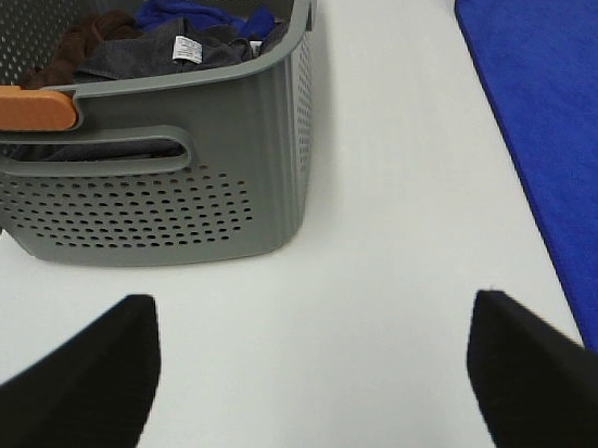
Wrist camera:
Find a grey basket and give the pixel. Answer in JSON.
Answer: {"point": [164, 170]}
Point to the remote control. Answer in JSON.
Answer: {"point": null}
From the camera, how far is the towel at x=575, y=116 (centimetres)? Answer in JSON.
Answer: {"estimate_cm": 50.7}
